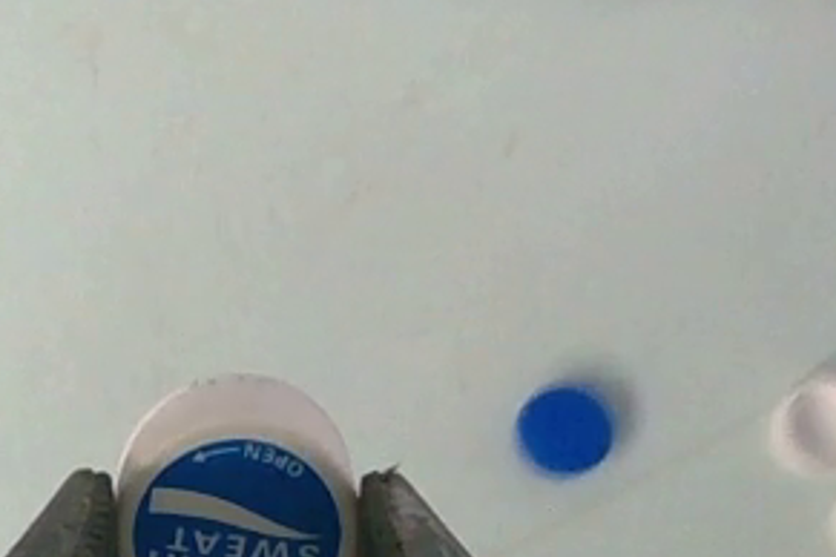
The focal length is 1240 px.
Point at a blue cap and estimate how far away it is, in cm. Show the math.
Pixel: (570, 414)
Edges: (518, 430), (616, 430)
Apparent size = 616 - 518 = 98 px
Physical size ≈ 3.1 cm
Depth = focal length * physical size / apparent size = 1240 * 3.1 / 98 = 39.2 cm
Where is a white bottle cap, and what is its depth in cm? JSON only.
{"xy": [231, 469], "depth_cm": 13.4}
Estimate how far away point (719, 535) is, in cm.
40.3
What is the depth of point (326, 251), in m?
0.422
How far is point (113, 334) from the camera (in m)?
0.421
